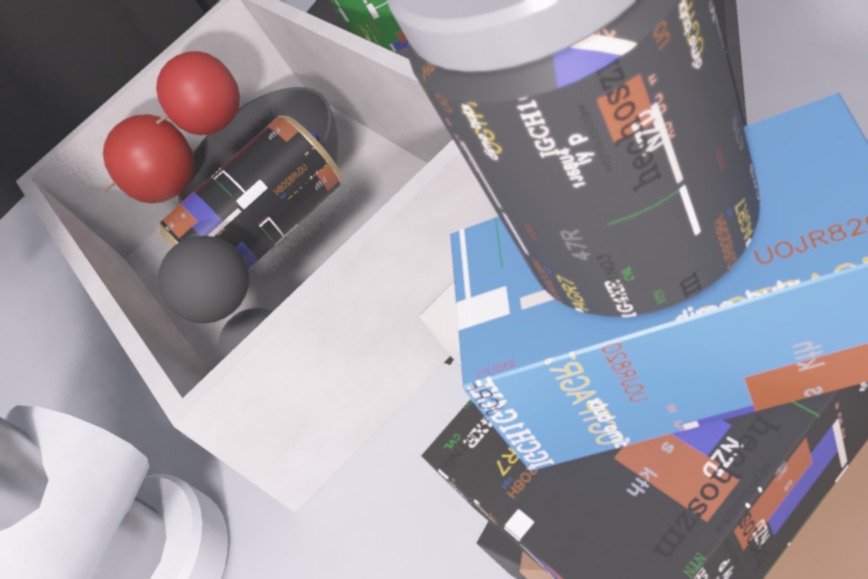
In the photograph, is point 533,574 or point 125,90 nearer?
point 533,574

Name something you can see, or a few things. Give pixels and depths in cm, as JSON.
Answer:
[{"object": "ball", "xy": [203, 279], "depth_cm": 52.4}]

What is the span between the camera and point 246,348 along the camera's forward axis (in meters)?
0.471

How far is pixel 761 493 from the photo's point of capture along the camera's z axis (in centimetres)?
27.8

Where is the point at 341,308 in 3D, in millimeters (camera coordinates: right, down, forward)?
(-53, 11, 491)

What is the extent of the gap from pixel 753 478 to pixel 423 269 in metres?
0.270

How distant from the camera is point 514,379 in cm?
27.0

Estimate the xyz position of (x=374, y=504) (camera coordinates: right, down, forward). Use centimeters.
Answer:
(-3.6, 13.1, 52.1)

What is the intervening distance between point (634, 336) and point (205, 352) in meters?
0.480

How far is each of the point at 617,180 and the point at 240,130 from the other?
606mm

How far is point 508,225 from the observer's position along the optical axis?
247 mm

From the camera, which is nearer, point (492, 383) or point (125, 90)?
point (492, 383)

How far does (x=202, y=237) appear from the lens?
54.2cm

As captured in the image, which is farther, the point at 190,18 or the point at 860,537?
the point at 190,18

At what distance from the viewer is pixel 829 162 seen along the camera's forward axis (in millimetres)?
261

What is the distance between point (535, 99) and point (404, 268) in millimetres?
319

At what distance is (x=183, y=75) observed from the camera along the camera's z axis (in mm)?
650

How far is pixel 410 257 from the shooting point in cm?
50.4
